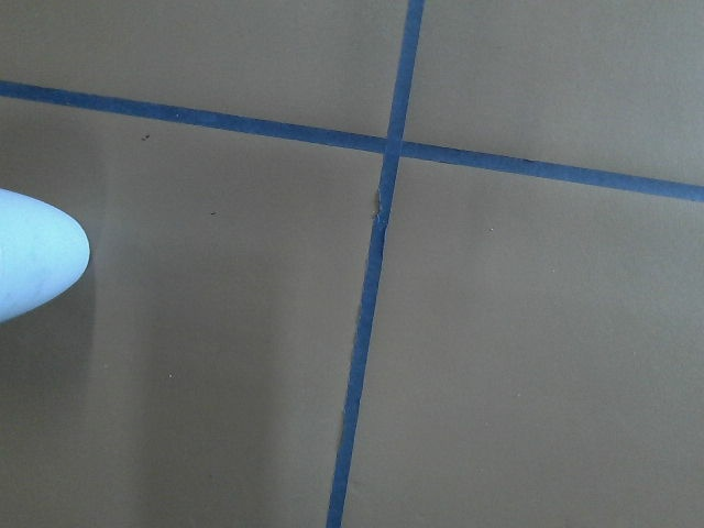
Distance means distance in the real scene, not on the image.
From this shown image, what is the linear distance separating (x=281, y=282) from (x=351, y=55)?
0.507ft

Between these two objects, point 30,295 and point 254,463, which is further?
point 254,463

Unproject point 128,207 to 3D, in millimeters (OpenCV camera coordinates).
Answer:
(-148, -36, 334)

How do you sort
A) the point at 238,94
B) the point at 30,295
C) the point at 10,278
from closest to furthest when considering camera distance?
the point at 10,278 < the point at 30,295 < the point at 238,94

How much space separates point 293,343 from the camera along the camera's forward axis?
34.0 cm

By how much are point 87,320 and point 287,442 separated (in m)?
0.157

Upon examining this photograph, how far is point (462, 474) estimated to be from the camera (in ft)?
1.139

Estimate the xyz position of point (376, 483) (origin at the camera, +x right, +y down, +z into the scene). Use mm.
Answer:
(16, 151, 347)

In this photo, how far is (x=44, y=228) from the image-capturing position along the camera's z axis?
10.90 inches

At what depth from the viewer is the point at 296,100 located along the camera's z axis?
13.01 inches

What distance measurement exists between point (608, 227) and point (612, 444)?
14.9 cm

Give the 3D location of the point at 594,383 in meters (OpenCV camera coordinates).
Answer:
(0.163, 0.082, 0.344)

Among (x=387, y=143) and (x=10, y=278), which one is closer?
(x=10, y=278)

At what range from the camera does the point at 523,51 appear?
0.330 metres

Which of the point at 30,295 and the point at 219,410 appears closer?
the point at 30,295

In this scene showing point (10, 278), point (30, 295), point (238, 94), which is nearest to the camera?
point (10, 278)

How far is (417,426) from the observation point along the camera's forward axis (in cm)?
34.5

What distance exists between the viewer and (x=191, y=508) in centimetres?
34.7

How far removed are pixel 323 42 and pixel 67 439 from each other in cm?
31.5

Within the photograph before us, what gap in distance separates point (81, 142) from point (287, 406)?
0.220 metres

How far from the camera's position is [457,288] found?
33.9cm

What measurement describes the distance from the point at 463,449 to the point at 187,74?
0.309m

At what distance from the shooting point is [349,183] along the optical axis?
0.334 m
